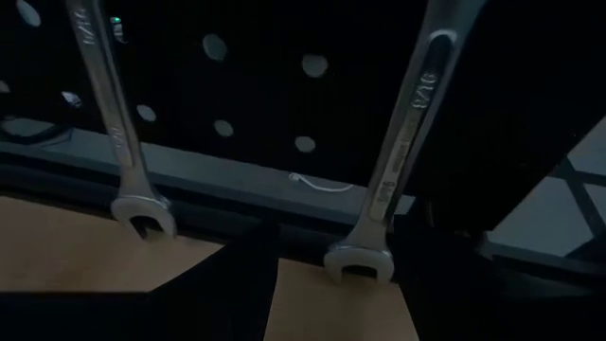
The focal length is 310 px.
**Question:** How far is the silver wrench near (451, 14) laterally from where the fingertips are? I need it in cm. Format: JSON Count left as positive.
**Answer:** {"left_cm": -2.4}

